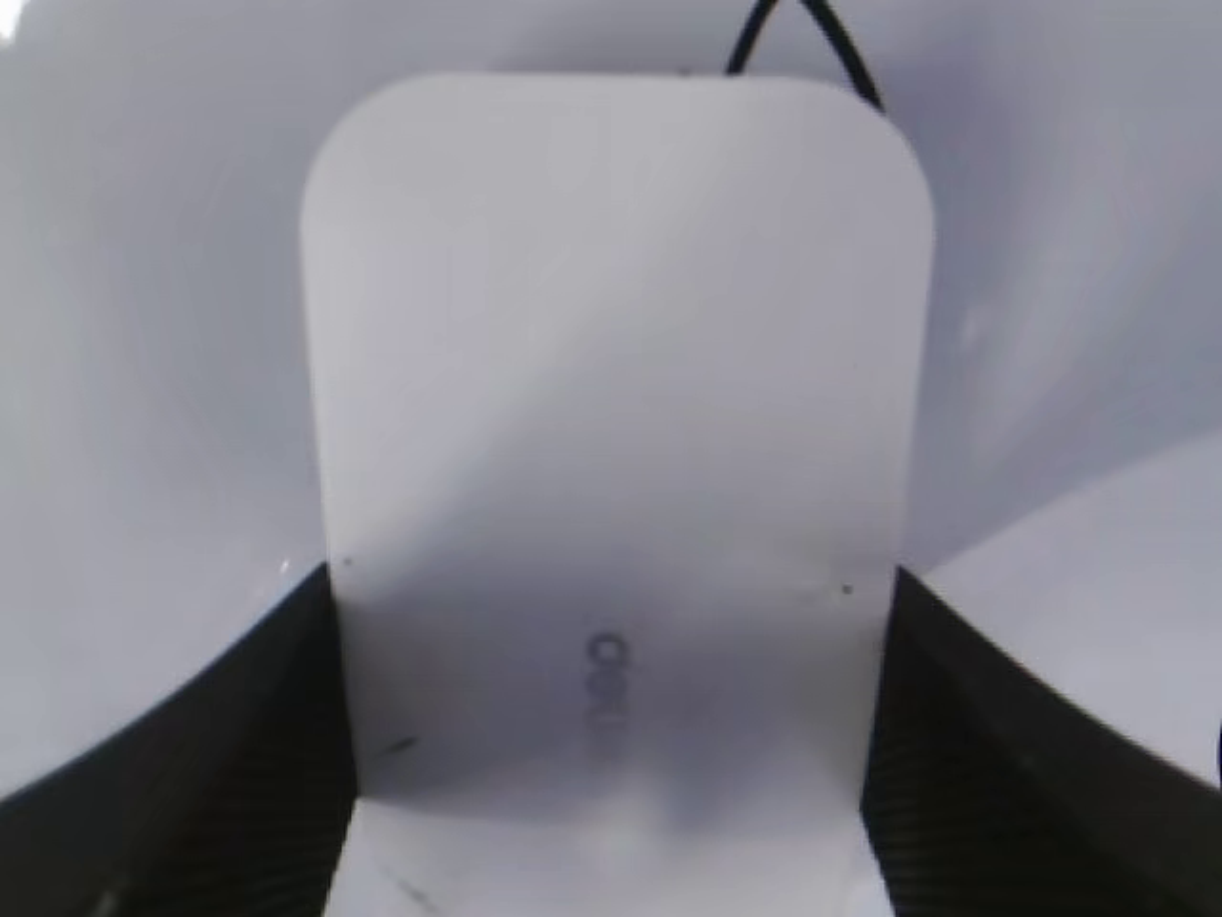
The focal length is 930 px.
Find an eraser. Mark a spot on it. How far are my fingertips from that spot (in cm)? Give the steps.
Where the fingertips would meet: at (606, 620), depth ~ 12.1 cm
Eraser: at (611, 440), depth ~ 9.7 cm
Ahead = object depth - fingertip depth = 9.7 - 12.1 = -2.4 cm
Right of the fingertips ~ 0.1 cm
Down from the fingertips ~ -2.4 cm
Total distance = sqrt(ahead**2 + right**2 + down**2) = sqrt((-2.4)**2 + 0.1**2 + (-2.4)**2) = 3.4 cm
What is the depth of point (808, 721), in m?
0.11
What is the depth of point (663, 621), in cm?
10.3
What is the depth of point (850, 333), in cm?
9.3
